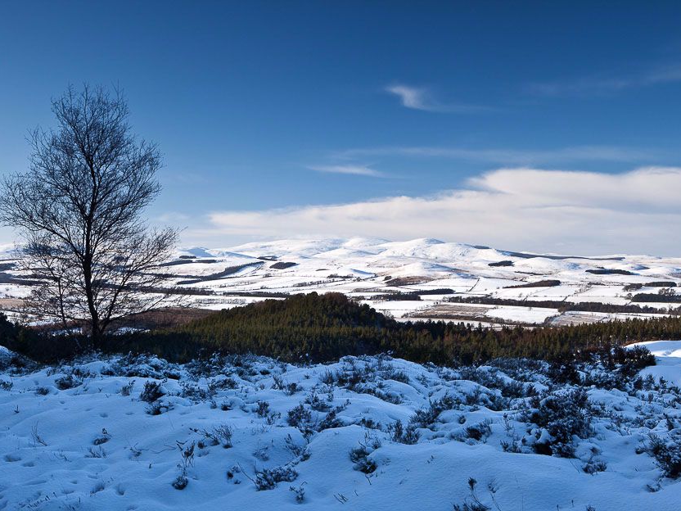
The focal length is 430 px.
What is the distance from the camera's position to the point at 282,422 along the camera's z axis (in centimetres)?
641

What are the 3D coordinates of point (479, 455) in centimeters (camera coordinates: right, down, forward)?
(149, 216, 464)

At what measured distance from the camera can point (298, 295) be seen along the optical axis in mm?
35040

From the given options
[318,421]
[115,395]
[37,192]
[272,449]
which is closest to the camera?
[272,449]

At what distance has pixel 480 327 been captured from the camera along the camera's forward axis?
103 ft

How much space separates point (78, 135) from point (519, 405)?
13.9 metres

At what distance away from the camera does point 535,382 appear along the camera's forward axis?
11189 millimetres

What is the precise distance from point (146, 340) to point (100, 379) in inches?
384

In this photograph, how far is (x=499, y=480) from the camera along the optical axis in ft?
13.8

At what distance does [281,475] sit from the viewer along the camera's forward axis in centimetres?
473

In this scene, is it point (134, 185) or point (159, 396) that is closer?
point (159, 396)

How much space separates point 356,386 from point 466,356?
41.7 feet

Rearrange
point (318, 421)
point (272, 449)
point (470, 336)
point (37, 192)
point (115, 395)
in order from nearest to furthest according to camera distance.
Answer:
point (272, 449) < point (318, 421) < point (115, 395) < point (37, 192) < point (470, 336)

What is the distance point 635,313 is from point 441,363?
66745mm

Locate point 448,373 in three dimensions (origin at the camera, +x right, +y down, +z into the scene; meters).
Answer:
(3.02, 3.31, 12.00)

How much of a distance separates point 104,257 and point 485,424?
41.4 feet

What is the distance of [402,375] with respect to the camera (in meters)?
10.4

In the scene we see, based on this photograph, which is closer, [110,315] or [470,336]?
[110,315]

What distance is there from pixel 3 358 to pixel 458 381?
11.9 meters

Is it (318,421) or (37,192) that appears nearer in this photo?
(318,421)

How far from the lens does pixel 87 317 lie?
547 inches

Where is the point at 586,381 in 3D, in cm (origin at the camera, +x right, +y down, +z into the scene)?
(636, 326, 1124)

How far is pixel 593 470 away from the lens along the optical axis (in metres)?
4.55
